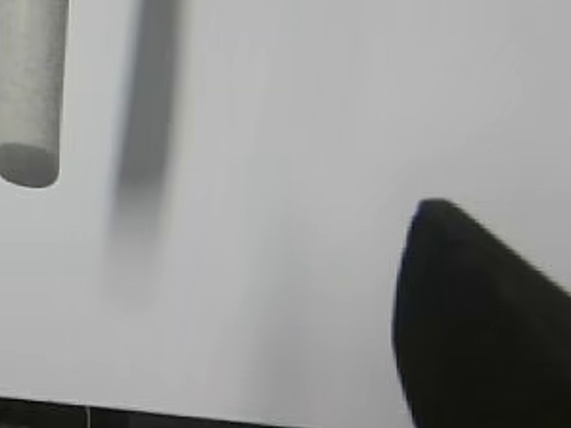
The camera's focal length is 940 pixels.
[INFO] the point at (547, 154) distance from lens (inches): 14.4
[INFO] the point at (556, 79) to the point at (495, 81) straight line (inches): 0.9
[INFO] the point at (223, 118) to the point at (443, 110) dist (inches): 3.3
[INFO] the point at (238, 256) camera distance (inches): 13.9
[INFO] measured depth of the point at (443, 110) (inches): 14.2
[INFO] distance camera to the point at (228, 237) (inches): 13.9
